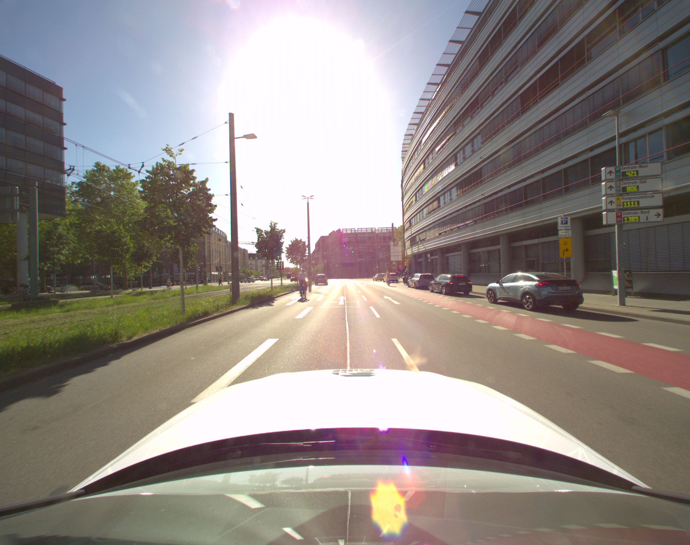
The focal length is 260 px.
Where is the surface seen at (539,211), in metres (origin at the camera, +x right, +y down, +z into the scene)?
(12.56, -3.88, 17.11)

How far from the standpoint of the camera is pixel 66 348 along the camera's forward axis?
481 cm

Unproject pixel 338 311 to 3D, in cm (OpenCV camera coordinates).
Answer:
(-46, 164, 1058)

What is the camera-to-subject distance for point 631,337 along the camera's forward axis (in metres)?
5.76

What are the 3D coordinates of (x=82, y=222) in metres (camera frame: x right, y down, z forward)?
(-44.24, -7.89, 42.74)

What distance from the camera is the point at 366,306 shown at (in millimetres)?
11862

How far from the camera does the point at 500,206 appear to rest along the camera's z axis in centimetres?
2097

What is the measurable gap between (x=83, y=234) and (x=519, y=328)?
54591 millimetres

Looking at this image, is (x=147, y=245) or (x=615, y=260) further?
(x=147, y=245)

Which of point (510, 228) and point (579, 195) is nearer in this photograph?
point (579, 195)

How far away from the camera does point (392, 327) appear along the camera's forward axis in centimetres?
722

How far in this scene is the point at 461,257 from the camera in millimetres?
28902

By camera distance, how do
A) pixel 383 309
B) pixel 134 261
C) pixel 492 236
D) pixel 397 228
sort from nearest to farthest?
pixel 383 309 → pixel 492 236 → pixel 134 261 → pixel 397 228

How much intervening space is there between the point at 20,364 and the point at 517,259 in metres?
25.5

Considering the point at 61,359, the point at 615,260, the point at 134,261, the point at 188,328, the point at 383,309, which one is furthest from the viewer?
the point at 134,261

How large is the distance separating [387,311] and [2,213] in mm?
23748

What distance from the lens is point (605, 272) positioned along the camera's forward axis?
14.4 metres

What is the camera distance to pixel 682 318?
7.23 meters

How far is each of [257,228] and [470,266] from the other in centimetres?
2149

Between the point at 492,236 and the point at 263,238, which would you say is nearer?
the point at 263,238

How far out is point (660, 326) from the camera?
685cm

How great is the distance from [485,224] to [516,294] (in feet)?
44.7

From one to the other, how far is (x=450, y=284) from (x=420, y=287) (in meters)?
9.42
